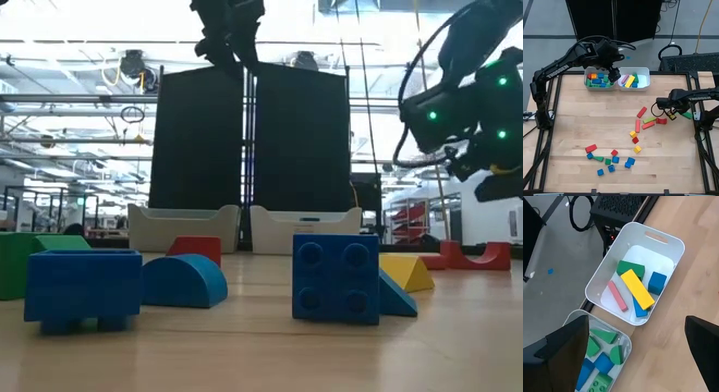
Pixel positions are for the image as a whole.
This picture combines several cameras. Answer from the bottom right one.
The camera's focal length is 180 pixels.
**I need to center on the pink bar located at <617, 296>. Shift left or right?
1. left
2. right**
1

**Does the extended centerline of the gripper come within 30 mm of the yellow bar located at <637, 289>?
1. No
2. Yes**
1

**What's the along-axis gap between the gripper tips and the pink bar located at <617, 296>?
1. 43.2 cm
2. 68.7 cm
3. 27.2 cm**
3

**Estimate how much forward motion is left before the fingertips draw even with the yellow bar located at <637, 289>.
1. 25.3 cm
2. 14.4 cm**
1

